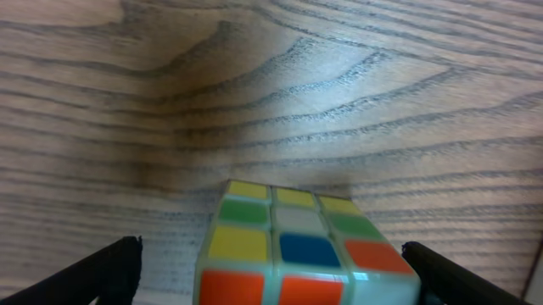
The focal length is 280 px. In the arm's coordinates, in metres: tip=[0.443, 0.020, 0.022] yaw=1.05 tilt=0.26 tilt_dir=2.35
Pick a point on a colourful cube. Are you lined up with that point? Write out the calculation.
Colourful cube: at (294, 251)
Going straight down, the gripper lands at: (266, 215)
Error right in the picture ~ 0.005 m
Error up in the picture ~ 0.012 m (measured in the arm's xy plane; from this camera angle, the point appears below the landing spot)
Picture right, in the arm's axes = (cos(yaw), sin(yaw)) = (cos(1.05), sin(1.05)) = (0.498, 0.867)
Picture up, in the arm's axes = (-sin(yaw), cos(yaw)) = (-0.867, 0.498)
Move = error right * picture right + error up * picture up = 0.005 * (0.498, 0.867) + 0.012 * (-0.867, 0.498) = (-0.008, 0.010) m
Goal = tip + move = (0.443, 0.020) + (-0.008, 0.010) = (0.435, 0.030) m
Distance to move = sqrt((-0.008)**2 + 0.010**2) = 0.013 m
Lined up (within 0.02 m)? 0.013 < 0.02, so yes
